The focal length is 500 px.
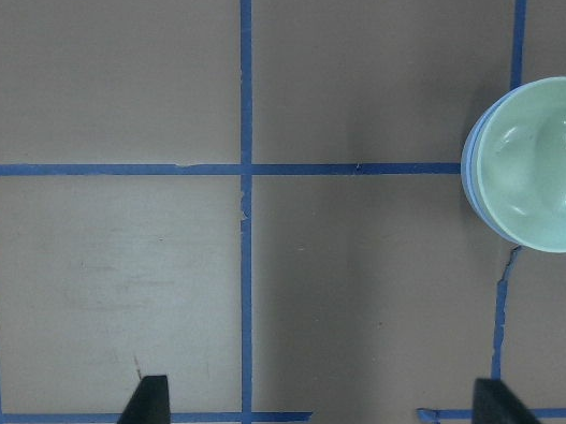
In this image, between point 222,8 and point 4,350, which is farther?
point 4,350

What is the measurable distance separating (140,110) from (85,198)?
0.094 meters

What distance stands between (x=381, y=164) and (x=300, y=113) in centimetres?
8.7

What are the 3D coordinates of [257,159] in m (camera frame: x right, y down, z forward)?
(-0.023, -0.047, 0.453)

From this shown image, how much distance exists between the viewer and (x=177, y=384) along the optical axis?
475 millimetres

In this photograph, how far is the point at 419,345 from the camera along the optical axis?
0.481 metres

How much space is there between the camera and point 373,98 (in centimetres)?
44.9

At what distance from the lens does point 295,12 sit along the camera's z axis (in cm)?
43.6

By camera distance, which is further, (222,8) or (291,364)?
(291,364)

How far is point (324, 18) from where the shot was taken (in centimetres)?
43.8

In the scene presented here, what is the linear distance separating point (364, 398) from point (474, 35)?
1.142 ft

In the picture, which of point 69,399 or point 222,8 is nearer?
point 222,8

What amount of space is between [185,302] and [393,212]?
8.27 inches

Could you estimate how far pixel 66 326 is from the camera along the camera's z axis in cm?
46.4

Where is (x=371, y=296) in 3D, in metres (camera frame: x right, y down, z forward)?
(0.083, 0.080, 0.473)

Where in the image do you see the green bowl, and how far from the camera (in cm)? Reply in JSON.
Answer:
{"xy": [546, 162], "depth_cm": 45.2}

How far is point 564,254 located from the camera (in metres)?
0.478

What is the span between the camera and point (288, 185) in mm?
456
